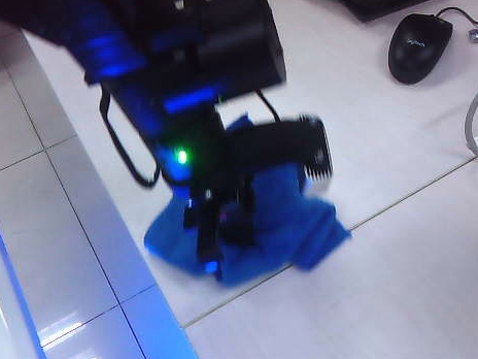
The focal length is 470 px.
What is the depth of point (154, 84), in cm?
27.7
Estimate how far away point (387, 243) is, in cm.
45.1
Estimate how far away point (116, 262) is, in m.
1.236
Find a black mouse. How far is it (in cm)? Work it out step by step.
Location: (418, 41)
Edges: (399, 81), (432, 15)
Size in the image = sqrt((432 - 399)**2 + (81 - 15)**2) = 74 px
Real size ~ 9.0 cm
Distance = focal length * real size / size in the image = 470 * 9.0 / 74 = 57.2 cm
